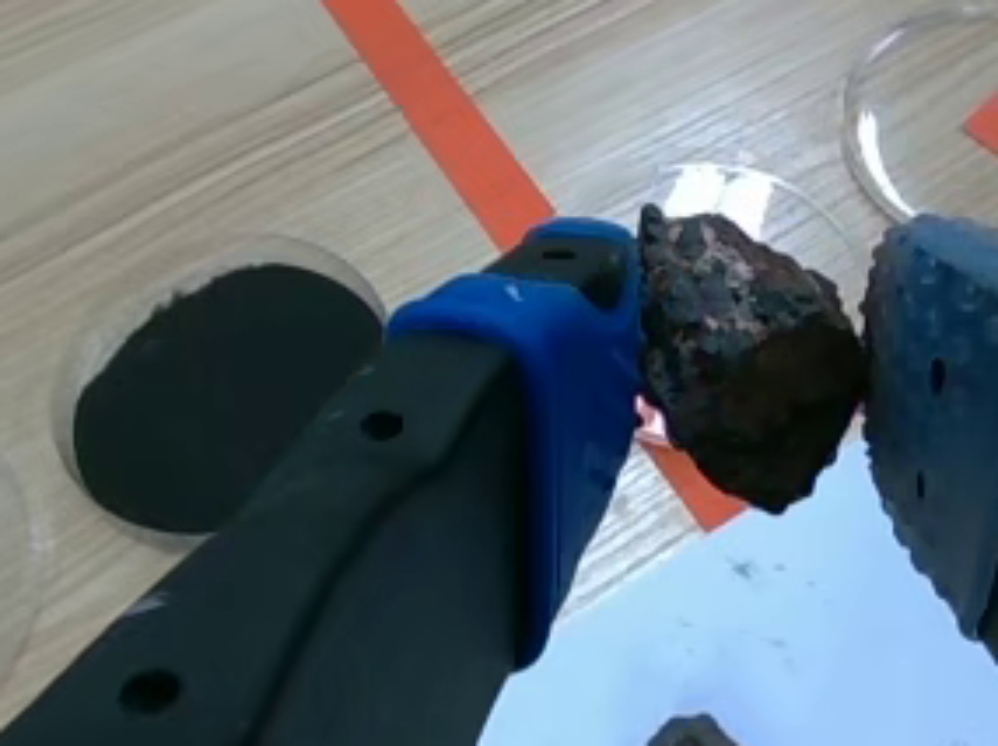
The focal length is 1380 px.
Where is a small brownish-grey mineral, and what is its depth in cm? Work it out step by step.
Pixel: (754, 369)
Endpoints: (673, 442), (784, 256)
Size in the image = sqrt((784 - 673)**2 + (442 - 256)**2) = 217 px
True size ~ 2.2 cm
Depth = focal length * true size / size in the image = 1380 * 2.2 / 217 = 14.0 cm
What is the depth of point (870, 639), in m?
0.32
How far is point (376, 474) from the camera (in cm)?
9.5
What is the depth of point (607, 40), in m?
0.43
